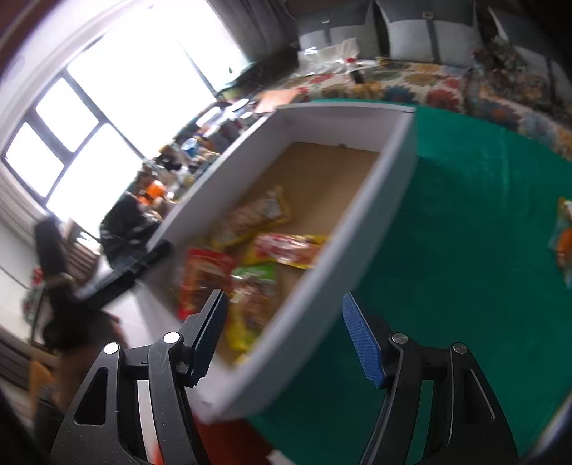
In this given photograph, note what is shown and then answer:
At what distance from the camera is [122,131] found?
1936 mm

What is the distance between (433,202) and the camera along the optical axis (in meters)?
0.246

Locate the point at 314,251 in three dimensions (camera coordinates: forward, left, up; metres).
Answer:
(0.280, -0.040, -0.019)

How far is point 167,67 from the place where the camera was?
190.0cm

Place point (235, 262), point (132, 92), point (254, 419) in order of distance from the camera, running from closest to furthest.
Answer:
point (254, 419), point (235, 262), point (132, 92)

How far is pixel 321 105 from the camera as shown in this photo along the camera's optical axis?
34.4 cm

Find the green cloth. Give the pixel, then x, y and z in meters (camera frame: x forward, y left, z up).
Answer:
(464, 233), at (0.204, -0.226, 0.004)

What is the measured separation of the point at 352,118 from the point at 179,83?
9.704 feet

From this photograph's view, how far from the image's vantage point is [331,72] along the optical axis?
86.2 cm

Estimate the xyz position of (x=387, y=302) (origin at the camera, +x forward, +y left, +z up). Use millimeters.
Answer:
(215, -116, -72)

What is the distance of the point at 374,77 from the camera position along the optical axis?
66.1 cm

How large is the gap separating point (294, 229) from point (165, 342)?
0.272 metres

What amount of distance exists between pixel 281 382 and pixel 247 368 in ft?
0.238

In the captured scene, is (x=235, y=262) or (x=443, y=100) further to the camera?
(x=443, y=100)

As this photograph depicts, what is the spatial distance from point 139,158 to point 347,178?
9.310 feet

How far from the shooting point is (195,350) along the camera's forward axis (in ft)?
0.231

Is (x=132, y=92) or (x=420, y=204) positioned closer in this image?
(x=420, y=204)

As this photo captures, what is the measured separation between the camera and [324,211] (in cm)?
32.2
